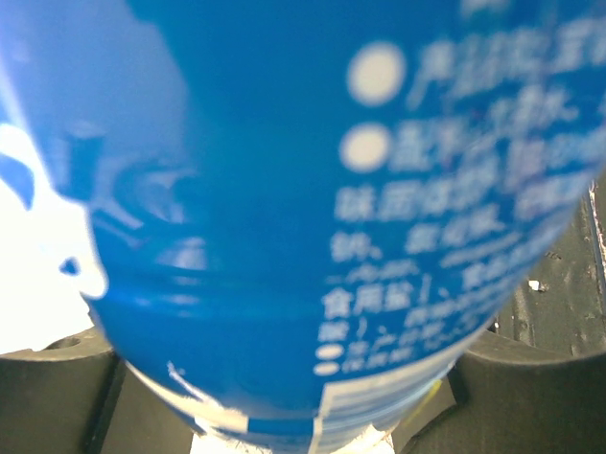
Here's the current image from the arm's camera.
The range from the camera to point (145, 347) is 6 centimeters.
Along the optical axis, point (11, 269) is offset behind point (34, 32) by 15 centimeters.
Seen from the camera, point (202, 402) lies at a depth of 7 centimeters.
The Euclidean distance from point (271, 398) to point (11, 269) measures 19 centimeters.
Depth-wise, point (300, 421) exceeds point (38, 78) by 3 centimeters.
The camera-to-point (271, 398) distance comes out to 6 centimeters.
